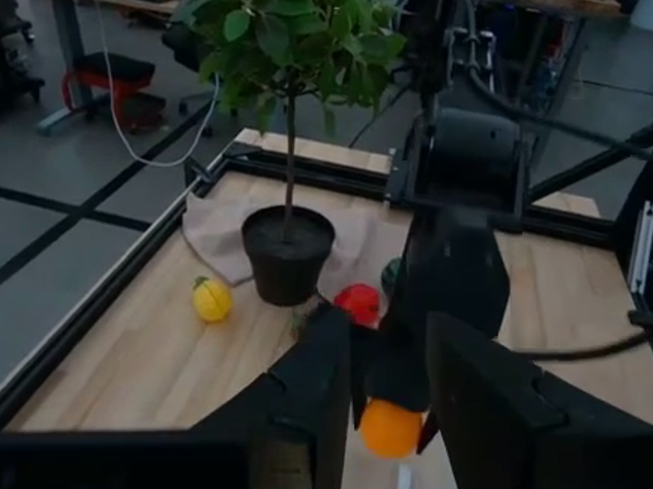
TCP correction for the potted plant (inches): left by 2.1, up by 3.6
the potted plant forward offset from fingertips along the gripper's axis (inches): 14.1
